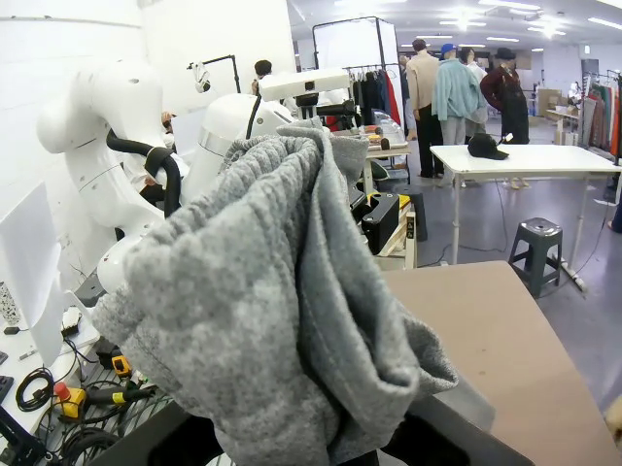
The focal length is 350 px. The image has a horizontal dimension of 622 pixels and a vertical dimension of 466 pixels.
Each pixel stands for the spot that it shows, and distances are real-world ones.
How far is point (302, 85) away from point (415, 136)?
4797mm

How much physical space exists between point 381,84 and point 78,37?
3243mm

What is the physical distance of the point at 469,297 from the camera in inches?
28.84

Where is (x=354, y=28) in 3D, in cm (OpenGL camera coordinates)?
(55.2, 277.7, -395.6)

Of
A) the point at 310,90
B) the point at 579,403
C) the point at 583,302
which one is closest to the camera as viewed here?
the point at 310,90

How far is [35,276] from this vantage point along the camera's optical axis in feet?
2.260

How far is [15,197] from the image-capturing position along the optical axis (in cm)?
191.2

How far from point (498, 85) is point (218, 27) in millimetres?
3189

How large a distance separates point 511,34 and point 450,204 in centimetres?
405.5

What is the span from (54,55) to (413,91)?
3.754 metres

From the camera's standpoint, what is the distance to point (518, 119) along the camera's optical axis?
3190 millimetres

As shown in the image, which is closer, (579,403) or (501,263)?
(579,403)

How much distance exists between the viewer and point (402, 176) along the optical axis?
415.7 cm

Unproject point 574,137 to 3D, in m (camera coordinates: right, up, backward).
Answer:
(3.424, 1.380, -3.528)

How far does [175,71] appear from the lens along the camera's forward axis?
3603 millimetres

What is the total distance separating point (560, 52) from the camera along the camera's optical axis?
4.652m

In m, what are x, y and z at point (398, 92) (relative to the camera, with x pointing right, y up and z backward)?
(1.116, 1.926, -4.138)

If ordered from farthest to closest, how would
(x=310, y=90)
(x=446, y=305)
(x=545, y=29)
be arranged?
(x=545, y=29) → (x=446, y=305) → (x=310, y=90)

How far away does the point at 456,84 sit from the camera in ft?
10.683

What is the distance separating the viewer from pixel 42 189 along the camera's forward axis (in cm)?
91.8

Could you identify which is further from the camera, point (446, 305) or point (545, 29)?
point (545, 29)

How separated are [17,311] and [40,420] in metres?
0.636

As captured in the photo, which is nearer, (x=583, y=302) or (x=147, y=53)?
(x=583, y=302)
